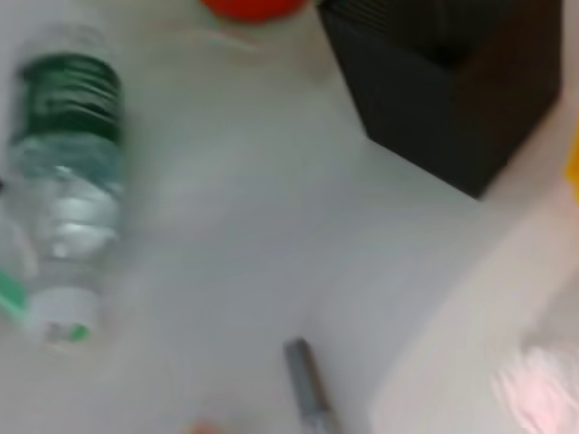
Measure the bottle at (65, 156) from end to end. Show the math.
Physical span ≈ 17.6 cm
Endpoints: (55, 343), (72, 26)
Span in the image = √((72 − 55)² + (343 − 26)²) = 317 px
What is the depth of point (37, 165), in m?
0.385
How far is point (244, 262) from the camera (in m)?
0.383
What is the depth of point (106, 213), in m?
0.393
